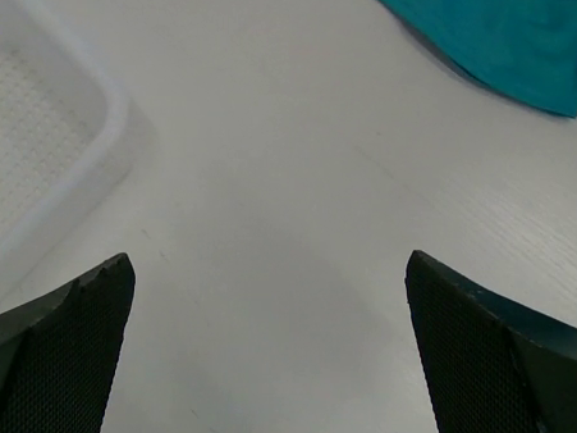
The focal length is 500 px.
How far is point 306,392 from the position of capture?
354 millimetres

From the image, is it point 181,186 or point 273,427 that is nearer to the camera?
point 273,427

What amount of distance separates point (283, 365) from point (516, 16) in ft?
1.055

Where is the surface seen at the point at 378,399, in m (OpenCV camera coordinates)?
(0.061, 0.126, 0.347)

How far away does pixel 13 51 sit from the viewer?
1.494 ft

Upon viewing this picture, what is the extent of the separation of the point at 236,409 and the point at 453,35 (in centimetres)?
33.0

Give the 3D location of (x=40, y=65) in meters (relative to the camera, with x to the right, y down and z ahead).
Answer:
(-0.230, -0.139, 0.444)

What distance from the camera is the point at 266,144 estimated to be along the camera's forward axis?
1.314 ft

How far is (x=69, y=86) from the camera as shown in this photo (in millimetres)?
409

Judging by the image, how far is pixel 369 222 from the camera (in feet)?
1.231

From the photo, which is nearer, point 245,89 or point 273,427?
point 273,427

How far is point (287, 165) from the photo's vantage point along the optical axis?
0.394 metres

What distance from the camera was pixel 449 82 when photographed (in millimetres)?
392

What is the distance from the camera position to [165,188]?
0.404 m

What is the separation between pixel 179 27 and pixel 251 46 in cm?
7.1

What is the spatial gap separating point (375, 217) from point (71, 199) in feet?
0.723

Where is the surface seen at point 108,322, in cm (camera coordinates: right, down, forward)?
(-4.6, 2.7, 12.6)

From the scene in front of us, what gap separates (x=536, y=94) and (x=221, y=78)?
250 millimetres

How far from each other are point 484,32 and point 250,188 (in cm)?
22.1

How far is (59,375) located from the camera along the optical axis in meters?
0.098

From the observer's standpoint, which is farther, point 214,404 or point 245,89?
point 245,89
